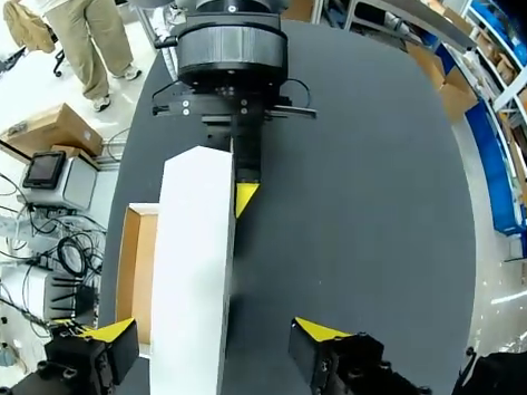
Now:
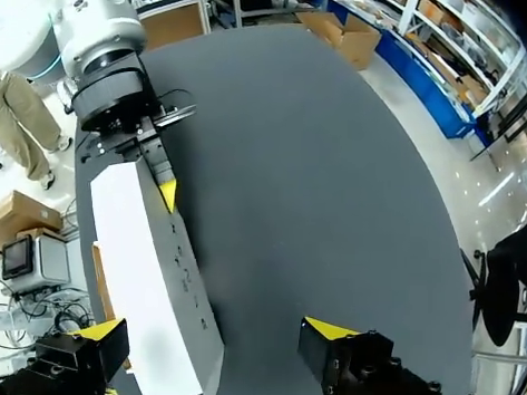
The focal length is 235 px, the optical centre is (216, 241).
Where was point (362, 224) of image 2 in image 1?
[402, 298]
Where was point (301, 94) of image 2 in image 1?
[400, 136]
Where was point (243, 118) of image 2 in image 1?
[338, 135]
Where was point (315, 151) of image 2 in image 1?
[394, 204]
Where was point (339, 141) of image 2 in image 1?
[417, 204]
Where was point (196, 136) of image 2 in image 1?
[284, 131]
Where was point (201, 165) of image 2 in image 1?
[278, 166]
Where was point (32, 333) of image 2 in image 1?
[33, 247]
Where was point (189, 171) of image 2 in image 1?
[264, 167]
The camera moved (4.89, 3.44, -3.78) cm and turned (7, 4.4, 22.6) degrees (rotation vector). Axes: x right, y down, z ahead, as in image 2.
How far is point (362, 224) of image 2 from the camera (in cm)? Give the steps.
Same point in image 1: (402, 298)
Lens distortion: too large to triangulate
Estimated depth ≈ 31.8 cm
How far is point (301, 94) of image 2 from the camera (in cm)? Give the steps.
Same point in image 1: (400, 136)
Lens distortion: too large to triangulate
Estimated depth ≈ 38.7 cm
